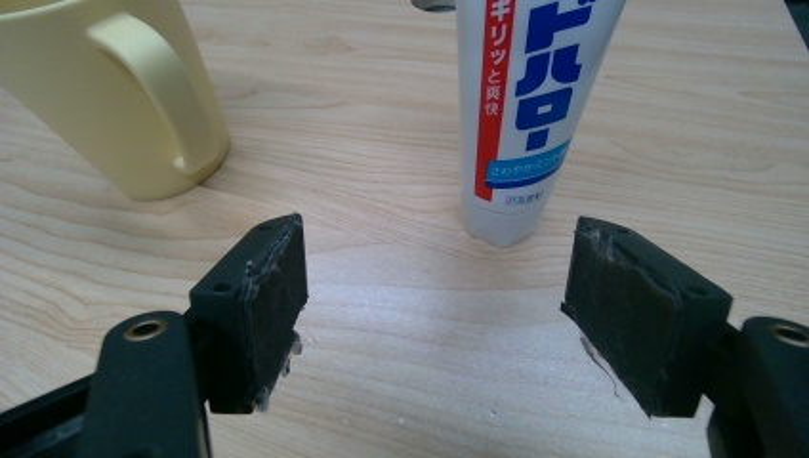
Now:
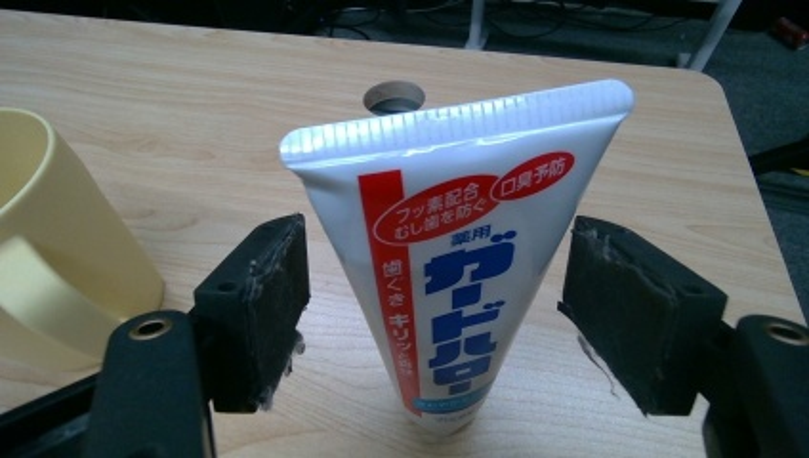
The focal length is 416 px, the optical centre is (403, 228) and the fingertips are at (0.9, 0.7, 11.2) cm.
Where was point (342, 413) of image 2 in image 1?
[405, 230]
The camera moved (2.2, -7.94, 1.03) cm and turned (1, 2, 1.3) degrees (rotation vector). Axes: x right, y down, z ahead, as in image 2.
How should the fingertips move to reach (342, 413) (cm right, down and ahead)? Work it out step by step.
Same point in image 1: (405, 230)
Lens distortion: small
With the camera's turn undone = (405, 230) rotated by (-1, -2, -1.3) degrees = (391, 237)
Parallax in y = 237 - 413 = -176 px
Pixels from centre = 237 - 228 = 9 px
Depth = (focal length * move down - pixels from centre * move ahead) / parallax = (416 * (-7.94) - 9 * 1.03) / (-176) = (-3303.04 - 9.27) / (-176) = -3312.31 / (-176) = 18.8 cm
Right of the camera = (x - centre x) * depth / focal length = (342 - 403) * 18.8 / 416 = -2.8 cm
Down from the camera = (y - centre y) * depth / focal length = (413 - 228) * 18.8 / 416 = 8.4 cm
Offset = (right, down, depth) - fingertips = (-2.8, 8.4, 18.8) - (0.9, 0.7, 11.2) = (-3.7, 7.7, 7.6) cm
Between the fingers? no
